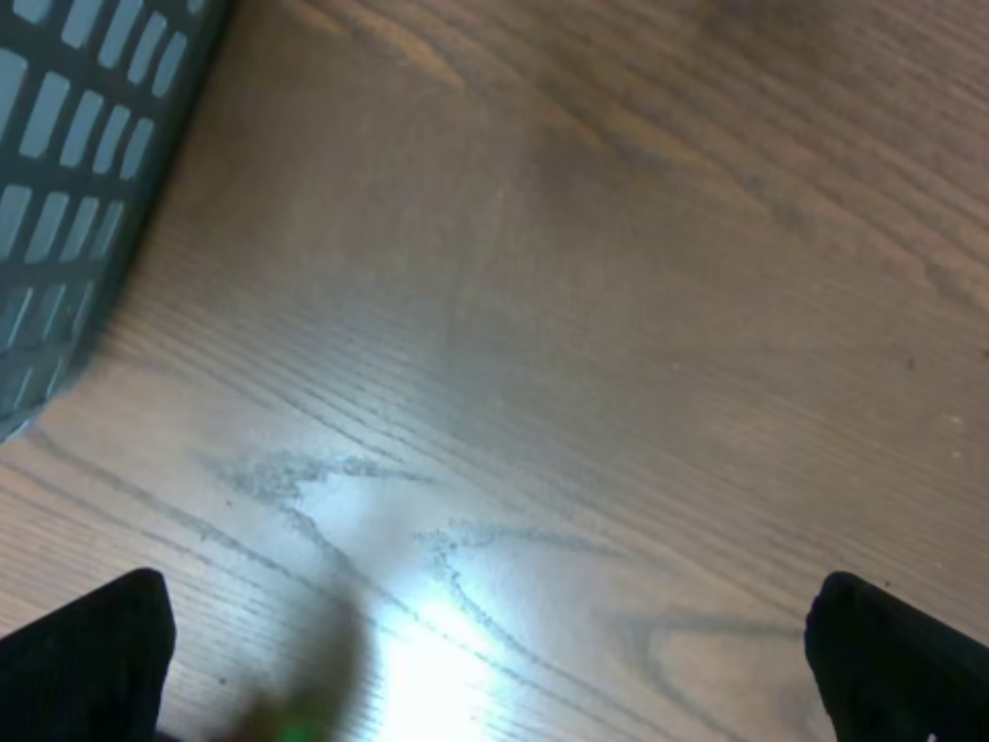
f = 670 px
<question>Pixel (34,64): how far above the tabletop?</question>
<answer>13.4 cm</answer>
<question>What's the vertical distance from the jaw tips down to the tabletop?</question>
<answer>24.1 cm</answer>
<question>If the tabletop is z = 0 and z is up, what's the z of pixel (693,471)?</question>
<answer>0.0 cm</answer>
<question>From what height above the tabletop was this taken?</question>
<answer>33.1 cm</answer>
